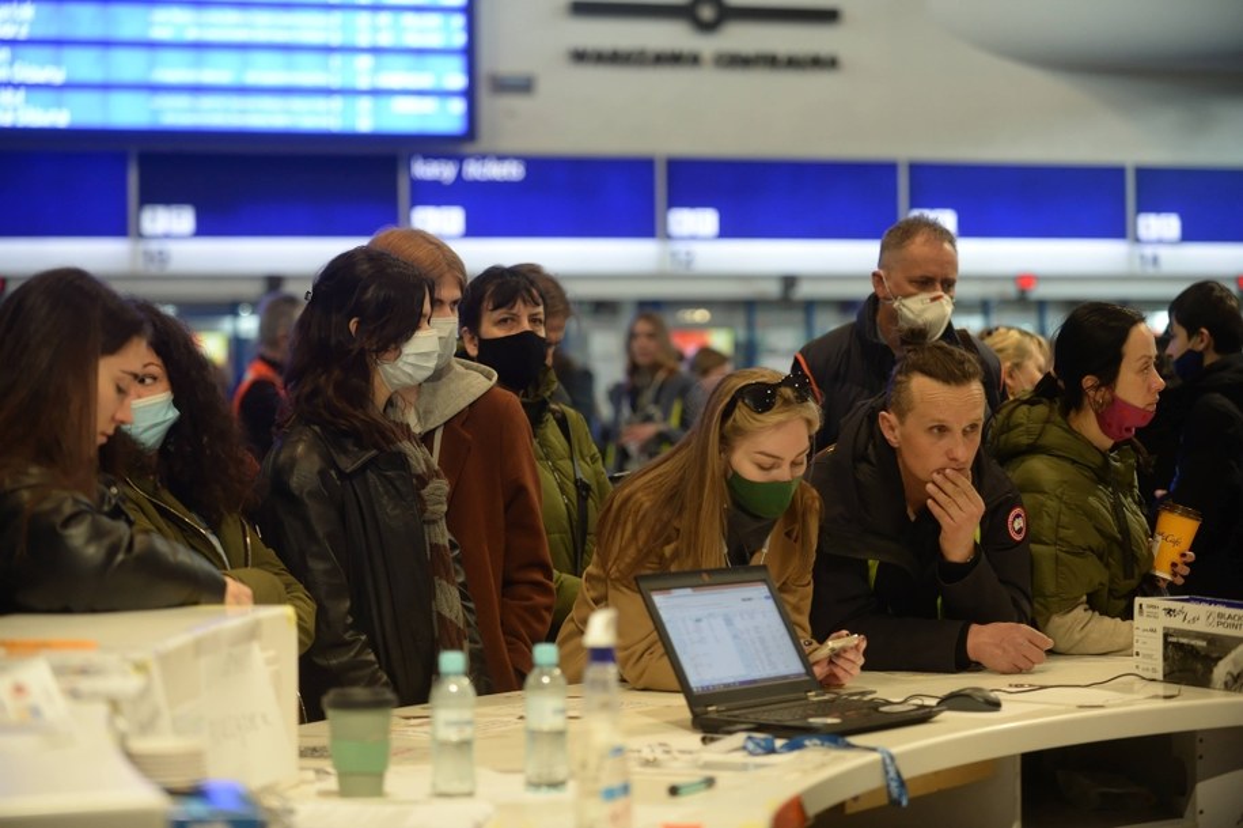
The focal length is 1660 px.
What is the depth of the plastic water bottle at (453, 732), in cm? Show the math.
Edges: (453, 650), (453, 796)
True size ≈ 20.6 cm
Apparent size = 796 - 650 = 146 px
Distance = focal length × true size / apparent size = 1660 × 20.6 / 146 = 234.2 cm
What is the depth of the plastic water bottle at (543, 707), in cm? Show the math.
Edges: (544, 642), (547, 789)
True size ≈ 21.3 cm
Apparent size = √((547 - 544)² + (789 - 642)²) = 147 px
Distance = focal length × true size / apparent size = 1660 × 21.3 / 147 = 240.5 cm
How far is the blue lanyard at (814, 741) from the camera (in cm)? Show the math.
Edges: (743, 738), (909, 796)
True size ≈ 28.5 cm
Apparent size = √((909 - 743)² + (796 - 738)²) = 176 px
Distance = focal length × true size / apparent size = 1660 × 28.5 / 176 = 268.8 cm
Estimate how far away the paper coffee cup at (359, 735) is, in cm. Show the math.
Edges: (359, 687), (359, 797)
True size ≈ 15.6 cm
Apparent size = 797 - 687 = 110 px
Distance = focal length × true size / apparent size = 1660 × 15.6 / 110 = 235.4 cm
